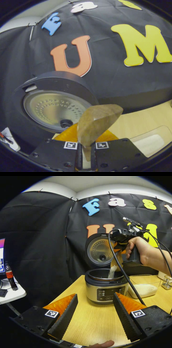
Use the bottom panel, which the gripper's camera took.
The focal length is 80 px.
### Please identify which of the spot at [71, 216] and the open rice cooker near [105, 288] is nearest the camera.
the open rice cooker near [105, 288]

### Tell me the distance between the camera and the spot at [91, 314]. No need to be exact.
24 centimetres

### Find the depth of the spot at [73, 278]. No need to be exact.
93 centimetres

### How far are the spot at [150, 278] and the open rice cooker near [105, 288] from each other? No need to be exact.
58 centimetres

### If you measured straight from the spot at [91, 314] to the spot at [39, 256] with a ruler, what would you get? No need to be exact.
77 centimetres

